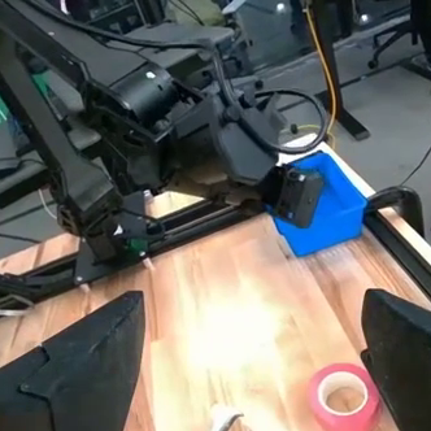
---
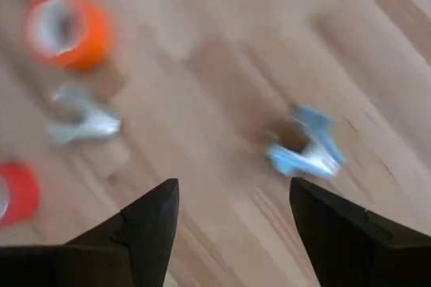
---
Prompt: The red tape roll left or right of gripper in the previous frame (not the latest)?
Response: Right

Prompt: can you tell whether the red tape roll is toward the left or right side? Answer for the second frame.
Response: Left

